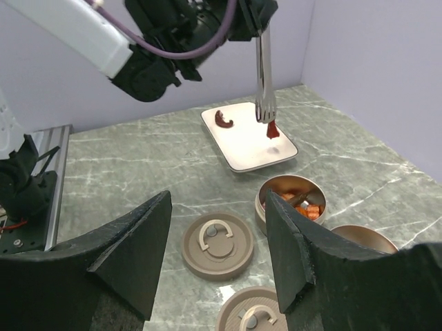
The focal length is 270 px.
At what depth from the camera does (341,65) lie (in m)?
0.713

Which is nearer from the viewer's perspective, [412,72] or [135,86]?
[135,86]

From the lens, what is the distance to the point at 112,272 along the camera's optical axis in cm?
7.5

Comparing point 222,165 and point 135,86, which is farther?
point 222,165

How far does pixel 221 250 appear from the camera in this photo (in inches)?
16.32

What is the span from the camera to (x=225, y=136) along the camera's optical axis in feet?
2.124

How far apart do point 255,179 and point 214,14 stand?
0.309m

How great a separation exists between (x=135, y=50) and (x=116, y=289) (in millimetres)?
329

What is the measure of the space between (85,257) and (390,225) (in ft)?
1.677

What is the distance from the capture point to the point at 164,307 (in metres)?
0.371

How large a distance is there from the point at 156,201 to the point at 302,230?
0.067m

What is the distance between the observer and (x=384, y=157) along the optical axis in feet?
1.934

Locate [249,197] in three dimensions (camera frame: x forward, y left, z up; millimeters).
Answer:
(516, -45, -64)

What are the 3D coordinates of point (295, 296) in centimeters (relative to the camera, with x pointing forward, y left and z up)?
(8.1, -2.1, -4.0)

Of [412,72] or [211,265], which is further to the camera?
[412,72]

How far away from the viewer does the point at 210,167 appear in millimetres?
583

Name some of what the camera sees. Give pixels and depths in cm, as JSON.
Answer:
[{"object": "white plate", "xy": [248, 148], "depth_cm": 61.0}]

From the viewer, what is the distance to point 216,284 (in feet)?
1.287
